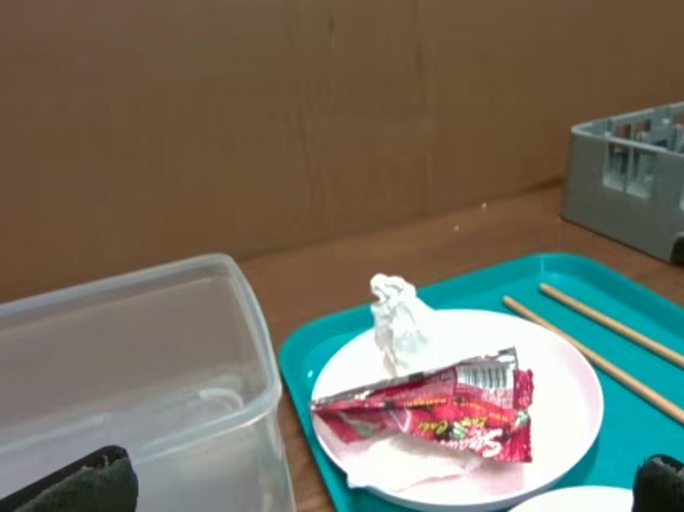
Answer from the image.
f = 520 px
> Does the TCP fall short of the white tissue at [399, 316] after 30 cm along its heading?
Nope.
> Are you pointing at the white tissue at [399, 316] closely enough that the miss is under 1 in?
Nope.
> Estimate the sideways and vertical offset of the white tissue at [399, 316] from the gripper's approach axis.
Right: 0.8 cm and down: 8.3 cm.
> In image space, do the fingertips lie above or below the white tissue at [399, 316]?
Below.
